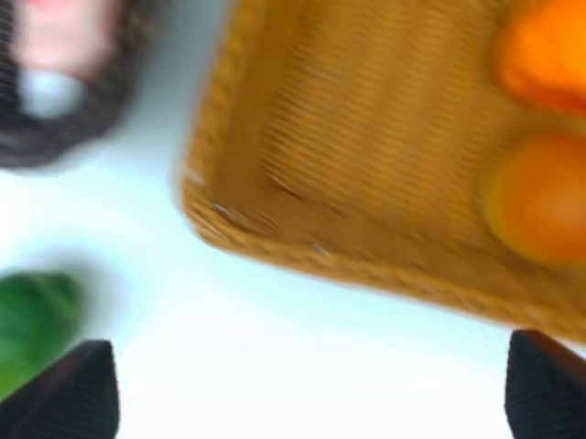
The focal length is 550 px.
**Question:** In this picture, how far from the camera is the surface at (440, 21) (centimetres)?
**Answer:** 33.4 cm.

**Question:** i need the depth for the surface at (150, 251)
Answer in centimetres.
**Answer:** 33.2 cm.

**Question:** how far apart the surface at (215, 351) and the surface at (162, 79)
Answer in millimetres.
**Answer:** 167 mm.

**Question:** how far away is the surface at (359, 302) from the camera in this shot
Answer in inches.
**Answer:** 13.2 in.

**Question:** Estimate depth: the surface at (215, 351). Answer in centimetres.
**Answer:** 33.0 cm.

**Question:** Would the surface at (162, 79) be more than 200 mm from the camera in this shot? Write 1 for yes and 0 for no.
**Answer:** 1

